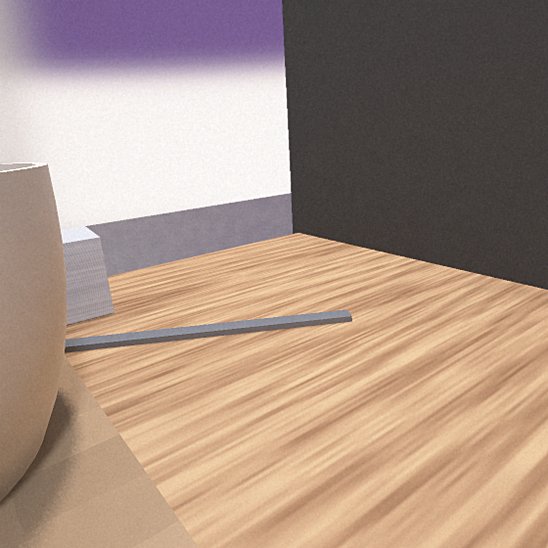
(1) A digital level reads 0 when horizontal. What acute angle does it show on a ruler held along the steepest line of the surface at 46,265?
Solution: About 85°.
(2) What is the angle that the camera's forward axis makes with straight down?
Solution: About 72°.
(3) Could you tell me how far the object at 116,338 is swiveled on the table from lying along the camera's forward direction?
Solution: About 84°.
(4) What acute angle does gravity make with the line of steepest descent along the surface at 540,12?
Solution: About 0°.
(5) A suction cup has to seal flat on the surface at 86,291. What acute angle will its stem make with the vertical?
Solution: About 90°.
